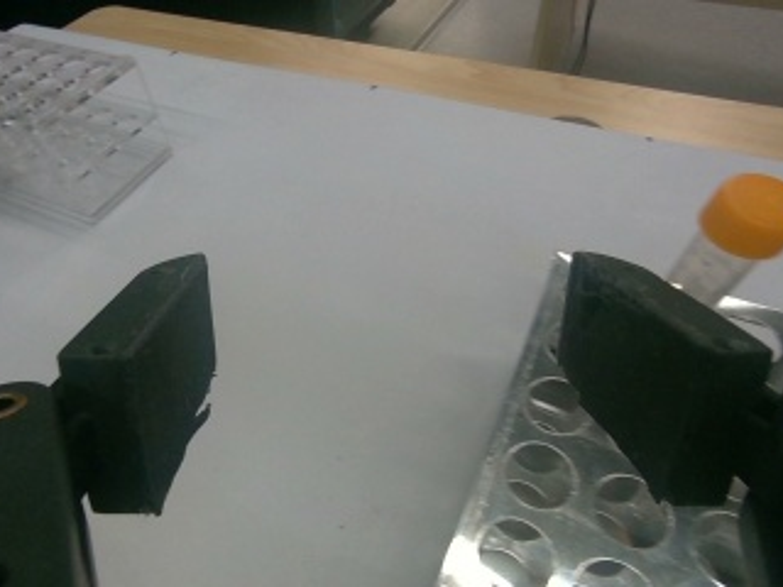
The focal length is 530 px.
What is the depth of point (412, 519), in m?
0.210
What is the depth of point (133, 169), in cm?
36.6
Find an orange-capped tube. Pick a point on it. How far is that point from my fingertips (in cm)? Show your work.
Where the fingertips would meet: pixel (391, 324), depth ≈ 11.2 cm
Orange-capped tube: pixel (754, 214), depth ≈ 12.8 cm
Forward = object depth - fingertip depth = 12.8 - 11.2 = 1.6 cm
Right of the fingertips ≈ 8.9 cm
Down from the fingertips ≈ -2.6 cm
Total distance = sqrt(forward^2 + right^2 + down^2) = sqrt(1.6^2 + 8.9^2 + (-2.6)^2) = 9.4 cm
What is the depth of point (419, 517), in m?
0.211
